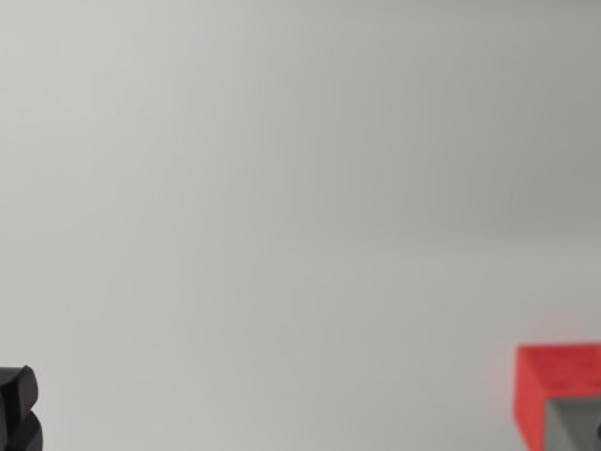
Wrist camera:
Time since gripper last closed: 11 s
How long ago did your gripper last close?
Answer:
My gripper last closed 11 seconds ago.
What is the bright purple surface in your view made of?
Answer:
The surface is grey, not purple.
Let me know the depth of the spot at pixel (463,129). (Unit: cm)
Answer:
41
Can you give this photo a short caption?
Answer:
A red, box-like object sits at the edge of a plain grey surface.
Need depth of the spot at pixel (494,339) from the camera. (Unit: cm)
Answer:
46
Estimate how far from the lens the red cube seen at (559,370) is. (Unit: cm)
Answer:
43
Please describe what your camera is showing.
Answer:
I see a mostly empty, smooth grey surface, with part of a red block-like object with a grey area in the lower right corner and a black piece, probably part of my gripper, in the lower left.
